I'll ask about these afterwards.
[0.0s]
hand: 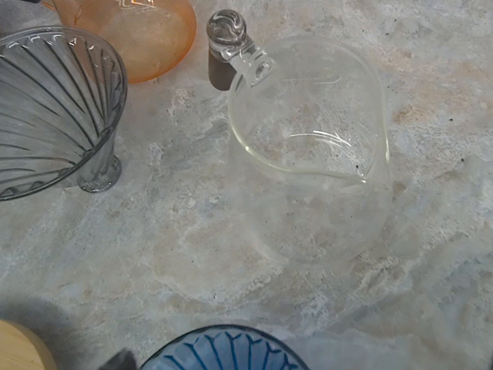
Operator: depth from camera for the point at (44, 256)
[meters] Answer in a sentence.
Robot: Measured from the camera, the point at (44, 256) is 0.288 m away.
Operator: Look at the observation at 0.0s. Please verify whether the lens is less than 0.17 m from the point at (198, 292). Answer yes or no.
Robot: No.
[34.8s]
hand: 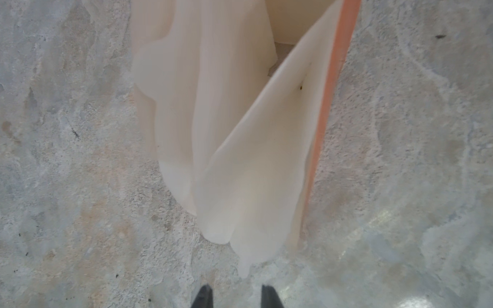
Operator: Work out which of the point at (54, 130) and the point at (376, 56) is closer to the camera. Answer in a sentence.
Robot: Measured from the camera, the closer of the point at (54, 130) and the point at (376, 56) is the point at (376, 56).
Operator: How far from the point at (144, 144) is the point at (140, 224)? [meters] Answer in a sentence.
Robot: The segment joining the point at (140, 224) and the point at (144, 144) has a length of 0.062 m.
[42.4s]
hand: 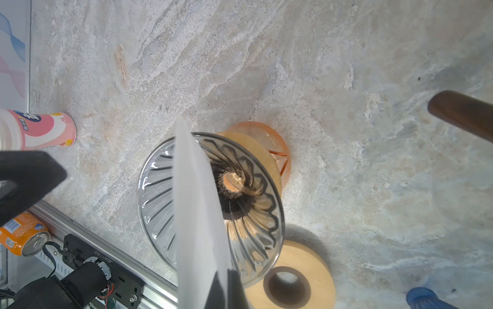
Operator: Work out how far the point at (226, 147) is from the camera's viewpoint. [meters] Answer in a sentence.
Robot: Relative to the camera, the point at (226, 147) sits at a depth of 0.134 m.
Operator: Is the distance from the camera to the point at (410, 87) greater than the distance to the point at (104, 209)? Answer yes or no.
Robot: No.
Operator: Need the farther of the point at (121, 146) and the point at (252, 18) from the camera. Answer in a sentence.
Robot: Of the pair the point at (121, 146) and the point at (252, 18), the one farther out is the point at (121, 146).
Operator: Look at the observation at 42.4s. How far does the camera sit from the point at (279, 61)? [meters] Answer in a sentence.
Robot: The range from the camera to the point at (279, 61) is 0.260 m.
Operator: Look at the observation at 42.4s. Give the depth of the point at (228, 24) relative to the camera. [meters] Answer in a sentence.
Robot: The z-distance from the camera to the point at (228, 24) is 0.266 m.
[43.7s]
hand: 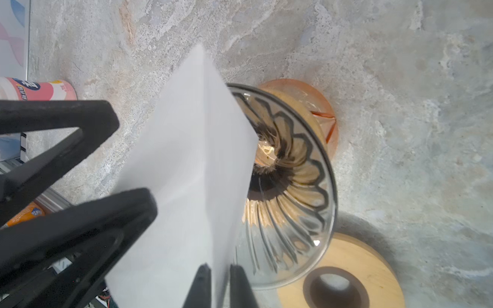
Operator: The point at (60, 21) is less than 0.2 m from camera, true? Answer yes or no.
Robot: No.
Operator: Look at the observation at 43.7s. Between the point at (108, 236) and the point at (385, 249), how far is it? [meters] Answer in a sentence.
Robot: The 3D distance between the point at (385, 249) and the point at (108, 236) comes to 0.280 m.
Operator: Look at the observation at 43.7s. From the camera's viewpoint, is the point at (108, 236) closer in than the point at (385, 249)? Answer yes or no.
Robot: Yes.
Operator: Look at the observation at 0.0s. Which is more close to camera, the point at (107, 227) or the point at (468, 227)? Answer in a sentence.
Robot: Between the point at (107, 227) and the point at (468, 227), the one that comes first in depth is the point at (468, 227).
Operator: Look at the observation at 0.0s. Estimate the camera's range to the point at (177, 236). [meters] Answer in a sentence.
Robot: The point at (177, 236) lies at roughly 0.278 m from the camera.
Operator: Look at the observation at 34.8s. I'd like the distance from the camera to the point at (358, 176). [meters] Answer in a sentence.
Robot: The camera sees the point at (358, 176) at a depth of 0.167 m.
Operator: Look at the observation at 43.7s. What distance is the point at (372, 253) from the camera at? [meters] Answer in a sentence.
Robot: The estimated depth of the point at (372, 253) from the camera is 0.259 m.
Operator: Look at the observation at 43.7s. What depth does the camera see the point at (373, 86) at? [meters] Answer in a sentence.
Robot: Relative to the camera, the point at (373, 86) sits at a depth of 0.246 m.
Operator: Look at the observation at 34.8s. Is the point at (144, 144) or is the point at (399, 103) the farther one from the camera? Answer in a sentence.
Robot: Given the point at (144, 144) and the point at (399, 103), the farther one from the lens is the point at (144, 144).
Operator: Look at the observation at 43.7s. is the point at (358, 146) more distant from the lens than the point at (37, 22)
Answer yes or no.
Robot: No.
